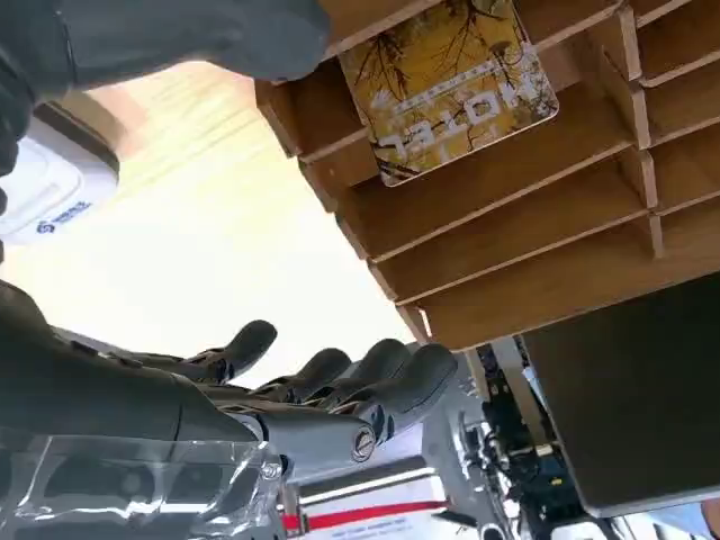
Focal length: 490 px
At which pixel can you see the card, and how far away, in meters? Not visible? Then just say "unknown".
Answer: (448,84), 0.16 m
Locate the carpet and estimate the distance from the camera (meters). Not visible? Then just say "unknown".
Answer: unknown
